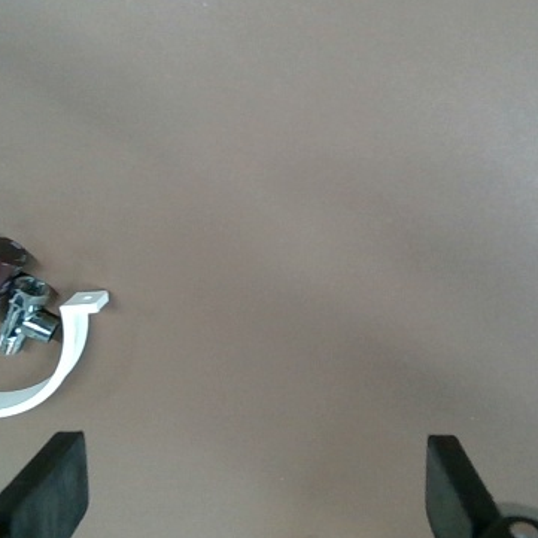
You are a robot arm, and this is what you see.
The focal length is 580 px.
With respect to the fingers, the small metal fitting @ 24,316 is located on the left.
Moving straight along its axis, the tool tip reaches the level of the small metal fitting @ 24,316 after 24.2 centimeters.
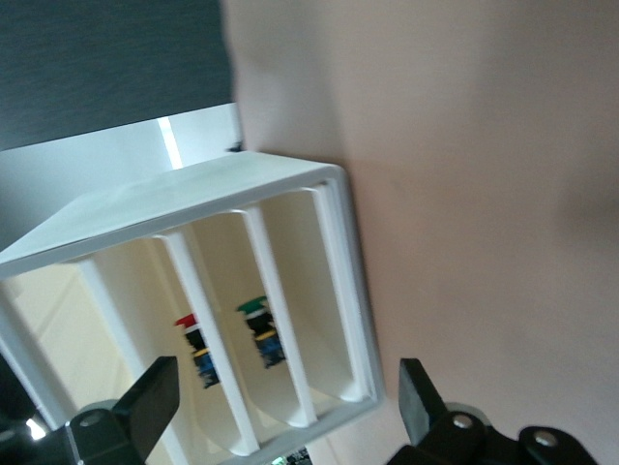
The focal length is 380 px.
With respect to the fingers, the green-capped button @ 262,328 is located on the left.
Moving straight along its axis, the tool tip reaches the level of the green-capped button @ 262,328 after 25.9 centimeters.
